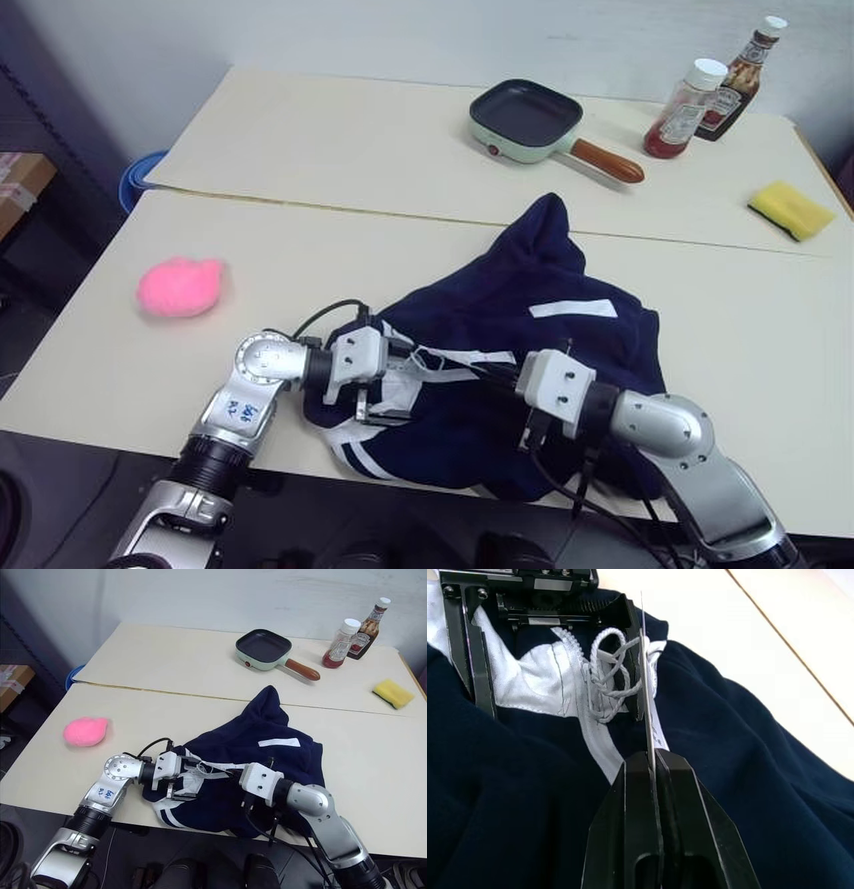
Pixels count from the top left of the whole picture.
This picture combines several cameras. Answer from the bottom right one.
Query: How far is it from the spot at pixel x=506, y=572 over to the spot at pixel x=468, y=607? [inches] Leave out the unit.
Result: 1.0
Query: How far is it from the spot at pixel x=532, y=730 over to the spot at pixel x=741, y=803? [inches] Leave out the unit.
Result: 4.1
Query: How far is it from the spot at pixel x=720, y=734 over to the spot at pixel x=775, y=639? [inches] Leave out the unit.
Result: 9.5
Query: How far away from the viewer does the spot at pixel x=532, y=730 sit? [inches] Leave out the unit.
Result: 5.2
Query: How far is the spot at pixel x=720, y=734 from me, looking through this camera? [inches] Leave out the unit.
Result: 6.6
